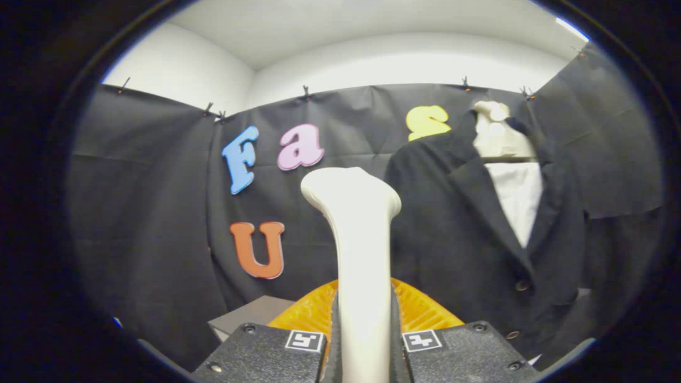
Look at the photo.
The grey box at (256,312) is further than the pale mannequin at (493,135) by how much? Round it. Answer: 21 cm behind.
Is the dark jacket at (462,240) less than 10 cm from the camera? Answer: no
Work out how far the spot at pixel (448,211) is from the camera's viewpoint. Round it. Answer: Around 24 cm.
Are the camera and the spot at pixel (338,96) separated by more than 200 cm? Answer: no
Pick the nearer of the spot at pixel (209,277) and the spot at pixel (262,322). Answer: the spot at pixel (262,322)
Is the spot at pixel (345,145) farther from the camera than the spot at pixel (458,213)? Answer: yes
